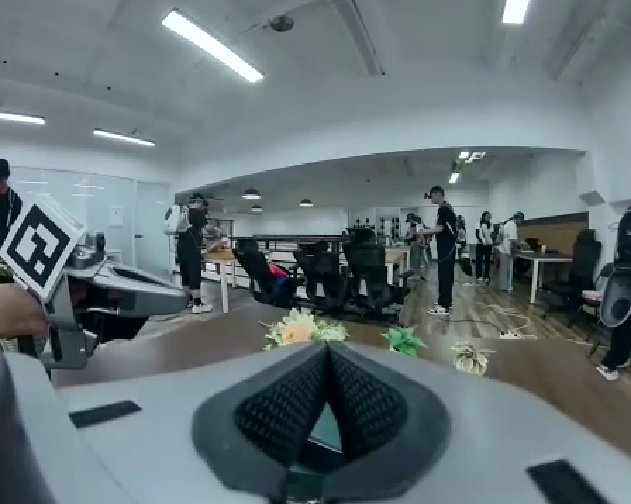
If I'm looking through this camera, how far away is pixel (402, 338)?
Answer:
It's about 46.3 cm away.
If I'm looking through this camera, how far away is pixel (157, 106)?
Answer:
It's about 321.3 cm away.
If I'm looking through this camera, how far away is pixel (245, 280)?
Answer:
It's about 421.4 cm away.
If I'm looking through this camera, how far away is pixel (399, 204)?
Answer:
It's about 459.1 cm away.
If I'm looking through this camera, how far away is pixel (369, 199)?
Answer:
It's about 483.9 cm away.
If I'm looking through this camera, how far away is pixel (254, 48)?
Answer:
It's about 212.8 cm away.
